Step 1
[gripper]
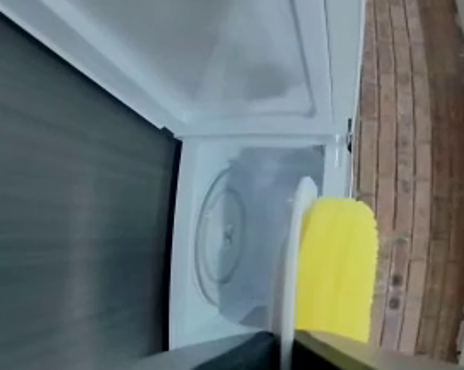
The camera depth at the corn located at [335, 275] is 12.3 centimeters.
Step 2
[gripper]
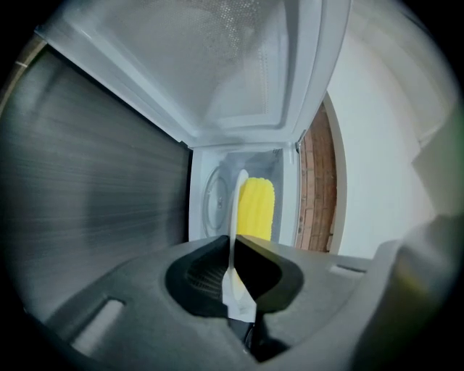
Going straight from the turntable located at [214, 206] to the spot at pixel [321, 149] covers 75.5 centimeters.
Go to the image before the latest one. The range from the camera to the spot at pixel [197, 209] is 35.9 centimeters.
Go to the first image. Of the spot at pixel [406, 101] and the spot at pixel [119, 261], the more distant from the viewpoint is the spot at pixel [406, 101].
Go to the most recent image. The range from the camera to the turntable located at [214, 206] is 29.8 centimeters.
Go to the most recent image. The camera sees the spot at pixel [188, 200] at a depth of 25.7 centimeters.
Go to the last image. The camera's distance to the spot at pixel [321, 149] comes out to 58.7 centimeters.
